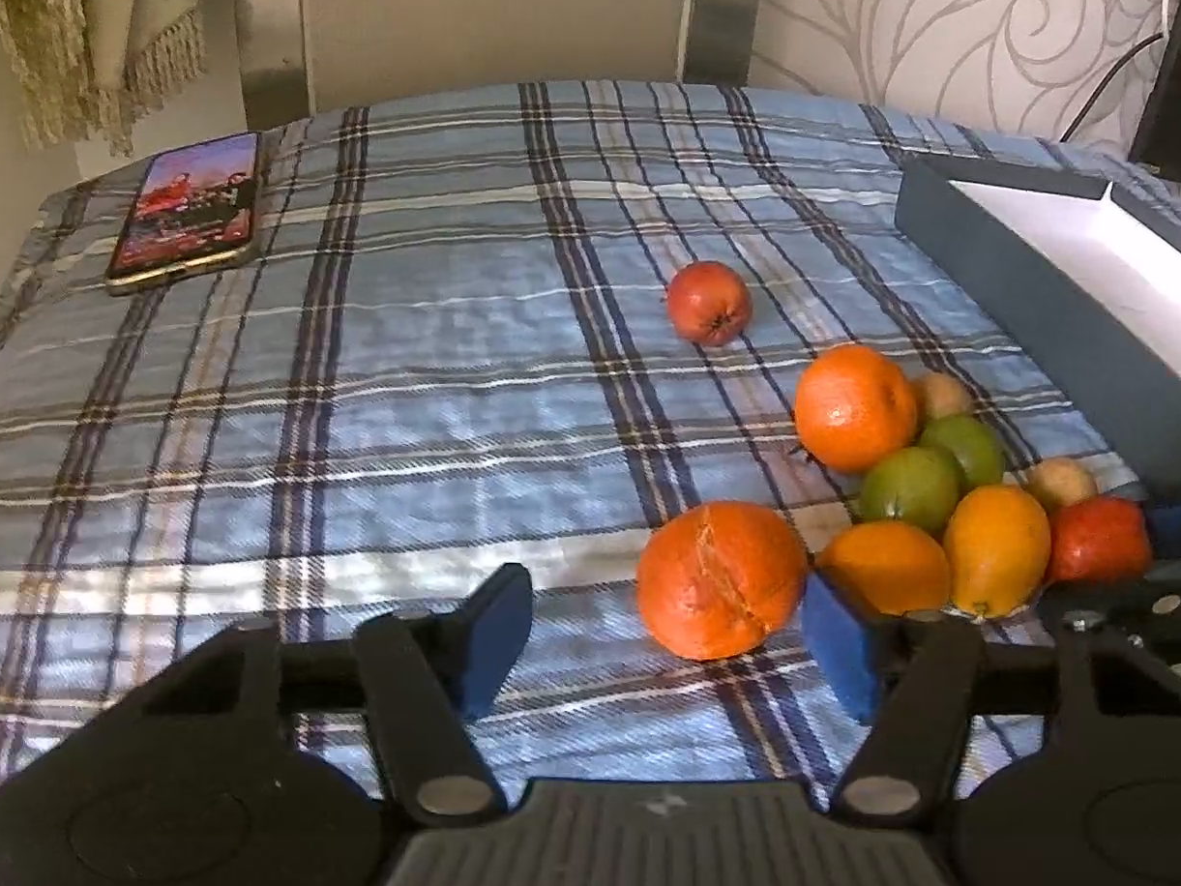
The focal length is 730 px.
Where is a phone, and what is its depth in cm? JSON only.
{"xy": [187, 209], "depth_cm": 29.9}
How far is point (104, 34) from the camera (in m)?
0.28
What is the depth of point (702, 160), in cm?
39.3
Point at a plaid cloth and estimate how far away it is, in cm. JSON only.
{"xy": [283, 384], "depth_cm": 22.3}
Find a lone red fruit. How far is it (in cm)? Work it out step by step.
Location: (707, 301)
Edges: (688, 264), (728, 343)
Size in the image = sqrt((728 - 688)^2 + (343 - 264)^2) = 89 px
Actual size: about 3.2 cm
Depth = focal length * actual size / size in the image = 730 * 3.2 / 89 = 26.2 cm
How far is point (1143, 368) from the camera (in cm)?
21.8
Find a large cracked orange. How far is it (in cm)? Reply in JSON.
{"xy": [721, 578], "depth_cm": 14.8}
